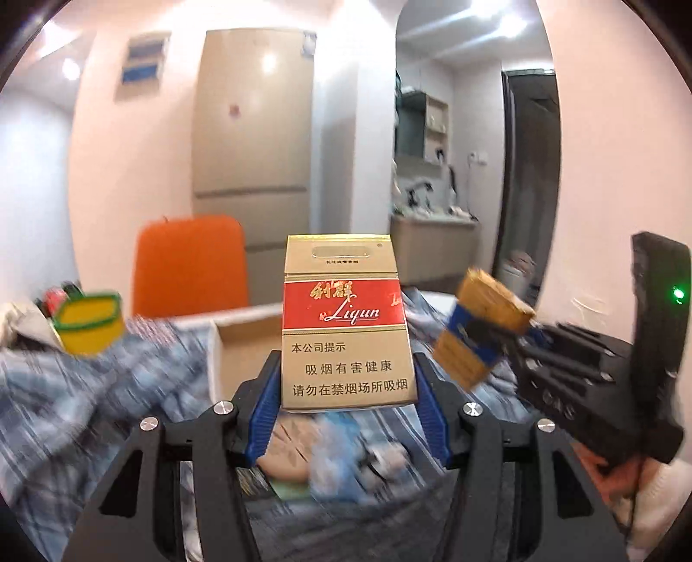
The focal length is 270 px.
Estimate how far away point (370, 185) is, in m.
1.318
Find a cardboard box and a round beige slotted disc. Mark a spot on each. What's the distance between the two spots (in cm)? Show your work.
Cardboard box: at (344, 346), depth ≈ 11.2 cm
Round beige slotted disc: at (286, 457), depth ≈ 20.4 cm
Difference across the image ≈ 14.1 cm
Depth difference = 20.4 − 11.2 = 9.2 cm
Total distance = √(difference across the image² + depth difference²) = √(14.1² + 9.2²) = 16.8 cm
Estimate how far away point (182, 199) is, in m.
1.276
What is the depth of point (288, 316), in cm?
11.8
